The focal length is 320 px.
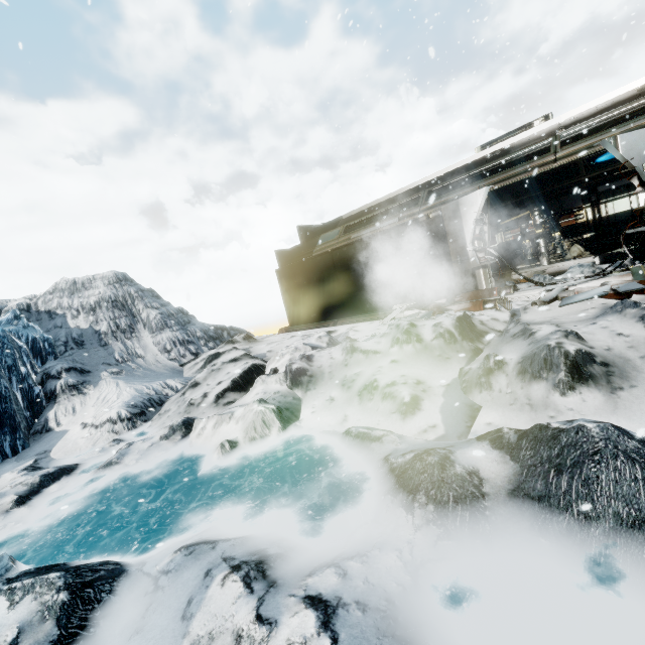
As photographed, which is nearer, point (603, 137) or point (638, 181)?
point (638, 181)

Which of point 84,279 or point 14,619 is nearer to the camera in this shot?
point 14,619

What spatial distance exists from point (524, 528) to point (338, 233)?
11.8 m

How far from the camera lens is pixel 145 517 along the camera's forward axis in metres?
4.80

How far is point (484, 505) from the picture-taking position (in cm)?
303

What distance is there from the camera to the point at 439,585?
2602mm

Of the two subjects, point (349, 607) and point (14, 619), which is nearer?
point (349, 607)

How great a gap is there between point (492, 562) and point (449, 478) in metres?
0.74

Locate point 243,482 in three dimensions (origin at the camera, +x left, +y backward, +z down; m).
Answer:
(1.25, -5.10, 2.52)

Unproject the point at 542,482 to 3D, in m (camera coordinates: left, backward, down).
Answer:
(-2.01, -2.94, 1.45)

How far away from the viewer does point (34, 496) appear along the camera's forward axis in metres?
5.70

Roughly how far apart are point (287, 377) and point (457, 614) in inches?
203

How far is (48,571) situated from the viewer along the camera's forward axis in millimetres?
3125

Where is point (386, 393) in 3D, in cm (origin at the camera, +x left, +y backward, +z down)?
(-108, -543, 120)

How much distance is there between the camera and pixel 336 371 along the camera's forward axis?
6.93 metres

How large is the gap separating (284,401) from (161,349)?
8907mm

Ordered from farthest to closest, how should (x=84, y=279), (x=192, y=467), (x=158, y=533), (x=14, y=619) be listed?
(x=84, y=279)
(x=192, y=467)
(x=158, y=533)
(x=14, y=619)

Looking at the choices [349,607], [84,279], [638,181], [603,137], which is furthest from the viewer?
[84,279]

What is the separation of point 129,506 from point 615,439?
644 centimetres

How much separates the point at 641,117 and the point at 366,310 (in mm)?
8312

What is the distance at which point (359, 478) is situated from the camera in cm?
424

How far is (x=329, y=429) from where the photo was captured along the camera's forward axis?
556 cm

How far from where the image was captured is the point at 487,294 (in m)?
8.45
